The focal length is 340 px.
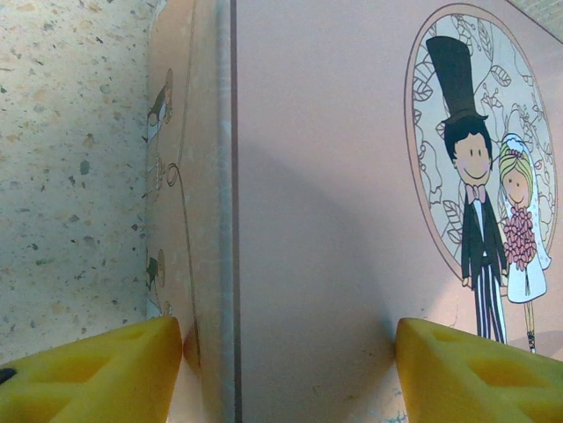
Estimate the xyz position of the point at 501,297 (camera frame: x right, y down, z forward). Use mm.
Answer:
(83, 32, 127)

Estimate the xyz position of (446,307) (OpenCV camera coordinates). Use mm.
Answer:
(53, 31, 109)

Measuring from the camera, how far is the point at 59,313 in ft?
0.403

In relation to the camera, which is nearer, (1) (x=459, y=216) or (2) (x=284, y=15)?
(2) (x=284, y=15)

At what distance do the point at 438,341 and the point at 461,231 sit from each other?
0.177ft

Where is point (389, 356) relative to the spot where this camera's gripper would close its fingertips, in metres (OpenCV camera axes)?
(0.028, 0.006, 0.001)

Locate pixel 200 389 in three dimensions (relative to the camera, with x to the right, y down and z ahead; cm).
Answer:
(-1.9, 4.3, 8.1)

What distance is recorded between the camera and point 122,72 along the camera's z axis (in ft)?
0.468

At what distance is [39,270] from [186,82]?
0.285 feet

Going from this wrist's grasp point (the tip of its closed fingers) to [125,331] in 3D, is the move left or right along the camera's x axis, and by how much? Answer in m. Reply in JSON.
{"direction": "left", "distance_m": 0.038}

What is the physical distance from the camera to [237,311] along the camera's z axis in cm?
7.2

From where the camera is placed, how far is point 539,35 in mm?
171

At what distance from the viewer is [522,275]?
0.453 ft

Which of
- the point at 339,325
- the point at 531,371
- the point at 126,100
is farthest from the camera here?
the point at 126,100

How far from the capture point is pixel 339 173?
92 mm

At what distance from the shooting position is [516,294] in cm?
13.4

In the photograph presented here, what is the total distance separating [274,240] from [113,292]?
0.088 m

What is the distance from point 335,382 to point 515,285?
0.095m

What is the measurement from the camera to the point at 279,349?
76 mm

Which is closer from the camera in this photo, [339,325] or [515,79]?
[339,325]

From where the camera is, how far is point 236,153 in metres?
0.076

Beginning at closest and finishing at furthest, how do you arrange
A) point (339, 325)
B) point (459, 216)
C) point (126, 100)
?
1. point (339, 325)
2. point (459, 216)
3. point (126, 100)

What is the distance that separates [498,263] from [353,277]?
74 millimetres

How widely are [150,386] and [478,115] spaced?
0.461 feet

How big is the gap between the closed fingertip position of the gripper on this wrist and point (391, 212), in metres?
0.046

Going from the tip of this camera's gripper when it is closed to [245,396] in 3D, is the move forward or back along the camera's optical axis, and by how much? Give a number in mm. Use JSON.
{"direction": "back", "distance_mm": 22}

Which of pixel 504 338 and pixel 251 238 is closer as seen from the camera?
pixel 251 238
